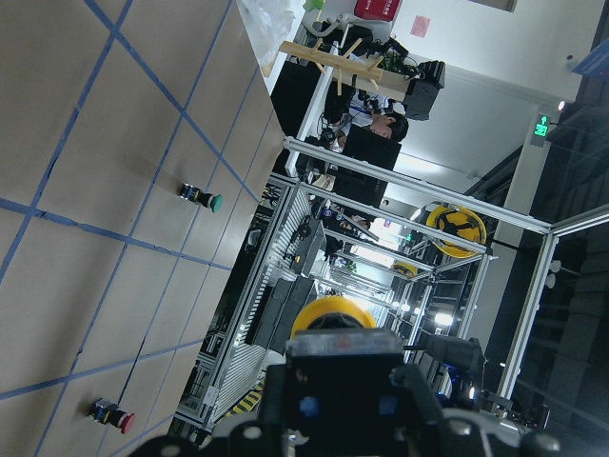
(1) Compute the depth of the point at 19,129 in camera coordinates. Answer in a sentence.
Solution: The z-distance from the camera to the point at 19,129 is 454mm.
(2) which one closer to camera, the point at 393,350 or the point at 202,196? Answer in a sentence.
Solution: Checking the point at 393,350 against the point at 202,196, the one with less depth is the point at 393,350.
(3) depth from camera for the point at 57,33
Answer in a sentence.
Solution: The depth of the point at 57,33 is 458mm.
